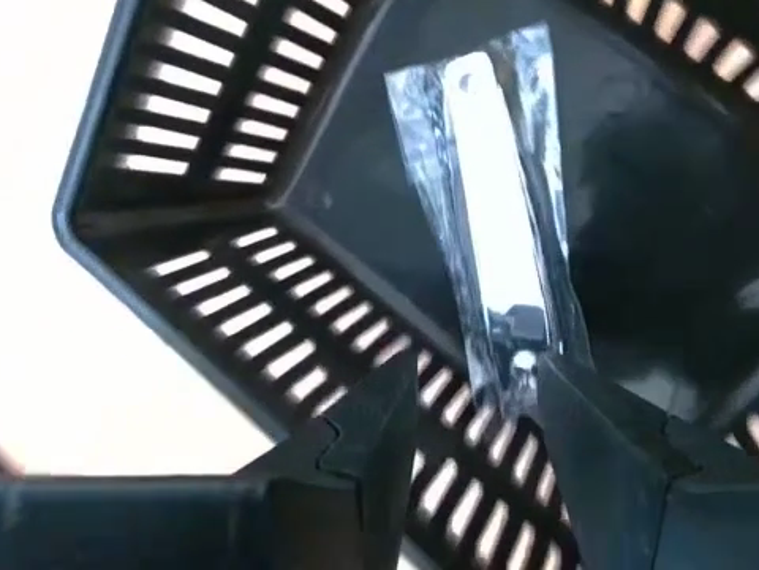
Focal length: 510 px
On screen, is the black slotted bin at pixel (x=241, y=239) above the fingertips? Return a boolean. True.
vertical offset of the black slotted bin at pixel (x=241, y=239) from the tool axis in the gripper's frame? Up by 2.3 centimeters.
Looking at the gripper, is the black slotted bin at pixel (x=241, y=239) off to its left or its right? Left.
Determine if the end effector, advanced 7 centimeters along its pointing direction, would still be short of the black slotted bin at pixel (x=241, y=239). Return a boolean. False
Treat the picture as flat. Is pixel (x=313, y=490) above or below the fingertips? Below.
